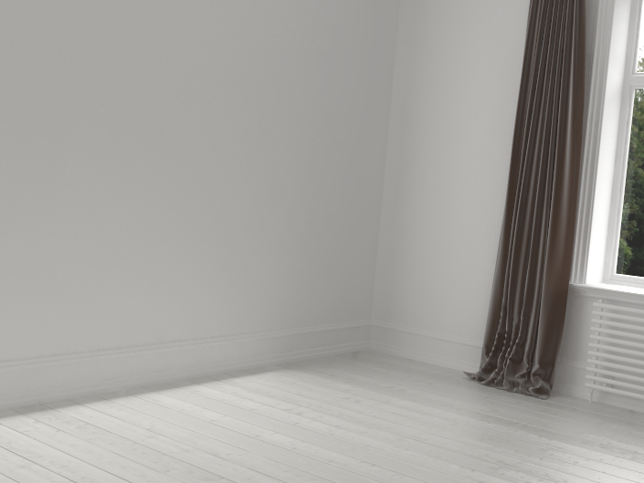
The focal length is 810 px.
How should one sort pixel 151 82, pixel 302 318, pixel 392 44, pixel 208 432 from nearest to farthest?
pixel 208 432 < pixel 151 82 < pixel 302 318 < pixel 392 44

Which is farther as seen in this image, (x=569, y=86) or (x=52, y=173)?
(x=569, y=86)

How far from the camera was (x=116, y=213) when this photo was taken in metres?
4.05

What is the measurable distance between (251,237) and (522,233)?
1.65 metres

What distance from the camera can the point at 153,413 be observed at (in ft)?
12.5

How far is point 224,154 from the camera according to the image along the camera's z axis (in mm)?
4551

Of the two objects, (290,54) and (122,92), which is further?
(290,54)

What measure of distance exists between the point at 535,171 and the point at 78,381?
112 inches

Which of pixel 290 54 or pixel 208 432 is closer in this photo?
pixel 208 432

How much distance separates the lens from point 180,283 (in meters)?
4.41

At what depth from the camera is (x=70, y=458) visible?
10.2 feet

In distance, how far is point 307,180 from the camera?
201 inches

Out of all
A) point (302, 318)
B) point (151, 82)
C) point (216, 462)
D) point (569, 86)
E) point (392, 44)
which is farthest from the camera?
point (392, 44)

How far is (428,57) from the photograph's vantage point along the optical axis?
18.1 feet

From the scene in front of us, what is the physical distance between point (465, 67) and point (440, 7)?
1.55 ft

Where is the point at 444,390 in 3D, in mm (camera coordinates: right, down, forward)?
(715, 870, 4711)

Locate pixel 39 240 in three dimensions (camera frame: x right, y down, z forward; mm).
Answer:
(-1278, -5, 3747)

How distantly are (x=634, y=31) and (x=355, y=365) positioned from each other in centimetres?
273

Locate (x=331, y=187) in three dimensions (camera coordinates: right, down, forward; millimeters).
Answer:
(61, -353, 5304)

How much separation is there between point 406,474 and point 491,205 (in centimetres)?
242

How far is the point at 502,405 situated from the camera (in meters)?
4.45

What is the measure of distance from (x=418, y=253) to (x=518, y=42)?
60.8 inches

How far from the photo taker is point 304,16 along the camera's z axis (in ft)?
16.2
